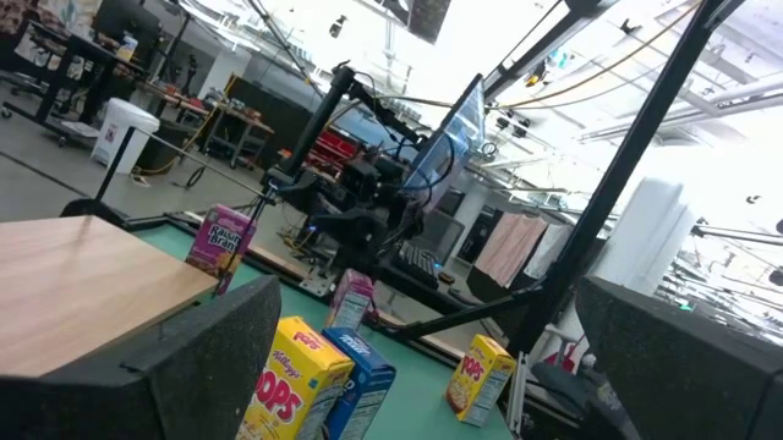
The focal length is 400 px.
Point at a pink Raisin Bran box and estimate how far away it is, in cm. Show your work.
Pixel: (224, 224)
Endpoints: (196, 238), (241, 259)
Size in pixels = sqrt((241 - 196)^2 + (259 - 238)^2) = 50 px
Real size: about 6.4 cm
Distance from the camera = focal length * real size / size in pixels = 400 * 6.4 / 50 = 51.2 cm
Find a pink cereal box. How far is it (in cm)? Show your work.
Pixel: (355, 291)
Endpoints: (334, 296), (366, 309)
Size in pixels = sqrt((366 - 334)^2 + (309 - 296)^2) = 35 px
Real size: about 5.4 cm
Distance from the camera = focal length * real size / size in pixels = 400 * 5.4 / 35 = 61.7 cm
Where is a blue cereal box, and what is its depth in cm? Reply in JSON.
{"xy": [371, 378], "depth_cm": 34.1}
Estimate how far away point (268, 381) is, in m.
0.321
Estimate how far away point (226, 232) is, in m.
0.517
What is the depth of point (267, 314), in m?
0.098
